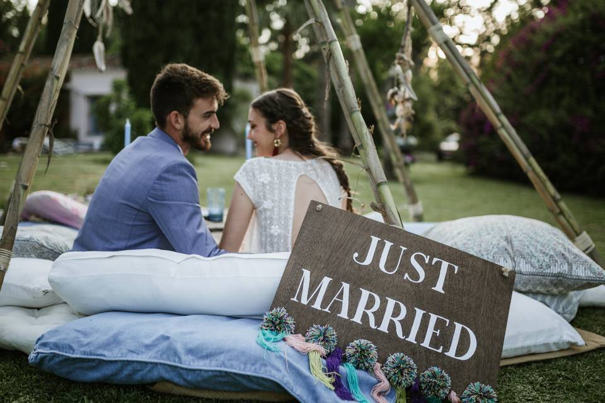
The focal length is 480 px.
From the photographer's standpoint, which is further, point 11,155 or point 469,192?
point 11,155

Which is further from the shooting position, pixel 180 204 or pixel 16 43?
pixel 16 43

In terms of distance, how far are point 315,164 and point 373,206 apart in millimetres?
664

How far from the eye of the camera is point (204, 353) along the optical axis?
1.65m

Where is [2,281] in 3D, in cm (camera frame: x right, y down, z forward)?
(-128, 34, 204)

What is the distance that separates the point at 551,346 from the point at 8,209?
2533 millimetres

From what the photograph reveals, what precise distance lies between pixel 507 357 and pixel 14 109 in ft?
51.7

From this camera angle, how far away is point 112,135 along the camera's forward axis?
13.4 metres

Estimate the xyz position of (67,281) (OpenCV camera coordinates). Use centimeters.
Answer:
(-92, 31, 187)

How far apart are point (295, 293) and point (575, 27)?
9.43 meters

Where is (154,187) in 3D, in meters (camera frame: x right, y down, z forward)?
(-0.64, -0.06, 2.06)

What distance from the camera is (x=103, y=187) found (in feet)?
7.17

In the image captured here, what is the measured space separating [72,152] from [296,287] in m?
16.8

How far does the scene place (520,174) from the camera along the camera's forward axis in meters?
12.2

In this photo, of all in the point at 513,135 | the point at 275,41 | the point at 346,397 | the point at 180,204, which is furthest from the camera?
the point at 275,41

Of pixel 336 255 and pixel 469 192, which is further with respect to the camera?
pixel 469 192

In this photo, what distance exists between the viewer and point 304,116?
107 inches

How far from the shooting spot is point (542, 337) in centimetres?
223

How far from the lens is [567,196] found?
32.1 ft

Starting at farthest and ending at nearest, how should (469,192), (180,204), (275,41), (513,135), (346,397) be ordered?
(275,41) > (469,192) > (513,135) > (180,204) > (346,397)

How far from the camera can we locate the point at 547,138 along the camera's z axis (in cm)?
1026

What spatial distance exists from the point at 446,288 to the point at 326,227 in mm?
505

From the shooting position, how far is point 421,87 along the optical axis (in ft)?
73.5
